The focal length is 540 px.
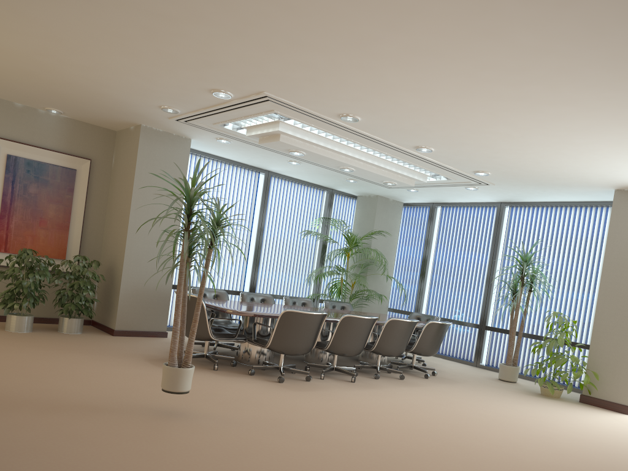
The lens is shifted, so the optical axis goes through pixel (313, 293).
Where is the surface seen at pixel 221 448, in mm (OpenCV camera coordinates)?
(-641, 1076, 3756)

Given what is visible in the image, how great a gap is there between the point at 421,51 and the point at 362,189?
647 cm

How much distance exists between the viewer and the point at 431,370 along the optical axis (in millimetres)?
8725

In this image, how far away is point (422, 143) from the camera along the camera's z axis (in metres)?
6.61

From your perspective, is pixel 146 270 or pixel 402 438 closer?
pixel 402 438

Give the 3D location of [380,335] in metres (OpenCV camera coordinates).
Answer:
(0.89, 0.57, 7.20)

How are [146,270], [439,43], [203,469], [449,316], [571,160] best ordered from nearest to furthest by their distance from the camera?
[203,469] → [439,43] → [571,160] → [146,270] → [449,316]

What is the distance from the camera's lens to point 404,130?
6142 mm

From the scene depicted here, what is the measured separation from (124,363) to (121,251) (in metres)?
2.37

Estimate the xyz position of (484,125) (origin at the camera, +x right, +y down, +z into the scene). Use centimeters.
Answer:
(176, -172, 557)

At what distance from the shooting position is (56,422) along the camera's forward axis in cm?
380

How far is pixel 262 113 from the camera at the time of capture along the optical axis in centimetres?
625

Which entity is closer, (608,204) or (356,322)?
(356,322)

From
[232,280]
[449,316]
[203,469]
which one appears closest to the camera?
[203,469]

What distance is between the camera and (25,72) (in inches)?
235

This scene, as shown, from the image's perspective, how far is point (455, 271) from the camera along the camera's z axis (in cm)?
1056

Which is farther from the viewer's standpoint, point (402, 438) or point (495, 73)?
point (402, 438)

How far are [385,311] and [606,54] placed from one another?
8110 millimetres

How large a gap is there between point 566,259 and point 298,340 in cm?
526

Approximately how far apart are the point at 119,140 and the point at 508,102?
5.82m

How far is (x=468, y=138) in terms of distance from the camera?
20.1ft

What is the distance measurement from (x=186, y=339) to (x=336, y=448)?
4.81 meters

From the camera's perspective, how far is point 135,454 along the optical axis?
134 inches
